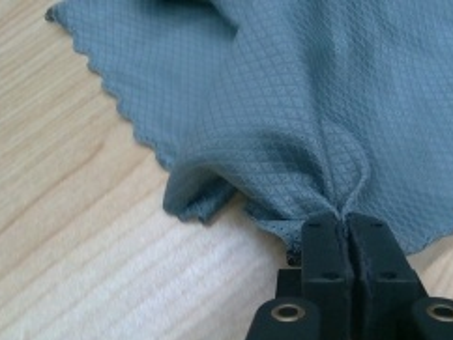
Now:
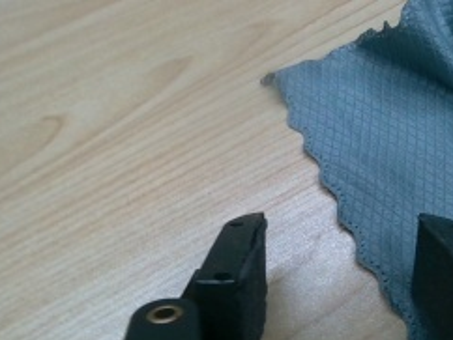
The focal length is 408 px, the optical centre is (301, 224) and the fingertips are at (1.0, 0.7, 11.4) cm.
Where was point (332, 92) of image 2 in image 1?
[108, 16]
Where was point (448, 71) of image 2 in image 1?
out of view
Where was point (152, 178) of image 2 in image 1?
out of view
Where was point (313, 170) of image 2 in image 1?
[97, 81]
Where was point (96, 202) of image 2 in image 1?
out of view
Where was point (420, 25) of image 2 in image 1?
out of view
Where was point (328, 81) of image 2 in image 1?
[103, 7]
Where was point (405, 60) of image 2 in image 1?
out of view
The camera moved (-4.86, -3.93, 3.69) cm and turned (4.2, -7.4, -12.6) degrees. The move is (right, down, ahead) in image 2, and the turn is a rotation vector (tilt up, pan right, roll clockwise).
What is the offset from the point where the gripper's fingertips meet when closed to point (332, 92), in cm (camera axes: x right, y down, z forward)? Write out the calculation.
In image 1: (108, 16)
Lens distortion: small
With the camera's turn undone = (108, 16) rotated by (-4.2, 7.4, 12.6) degrees = (216, 32)
Disparity in x = 216 - 332 = -116 px
Pixels from centre = 216 - 301 = -85 px
Depth = (focal length × move right - pixels from centre × move ahead) / disparity = (408 × (-4.86) - (-85) × 3.69) / (-116) = (-1982.88 - (-313.65)) / (-116) = -1669.23 / (-116) = 14.4 cm
Right of the camera = (x - centre x) × depth / focal length = (332 - 301) × 14.4 / 408 = 1.1 cm
Down from the camera = (y - centre y) × depth / focal length = (92 - 224) × 14.4 / 408 = -4.7 cm
From the fingertips = (right, down, depth) - fingertips = (1.1, -4.7, 14.4) - (1.0, 0.7, 11.4) = (0.1, -5.4, 3.0) cm
Between the fingers? no
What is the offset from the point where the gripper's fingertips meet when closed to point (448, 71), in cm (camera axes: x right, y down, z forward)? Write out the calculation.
In image 1: out of view, so can't triangulate
Depth by eye ≈ 13.5 cm
Right of the camera = (x - centre x) × depth / focal length = (448 - 301) × 13.5 / 408 = 4.9 cm
Down from the camera = (y - centre y) × depth / focal length = (71 - 224) × 13.5 / 408 = -5.1 cm
From the fingertips = (right, down, depth) - fingertips = (4.9, -5.1, 13.5) - (1.0, 0.7, 11.4) = (3.9, -5.8, 2.1) cm
Between the fingers? no
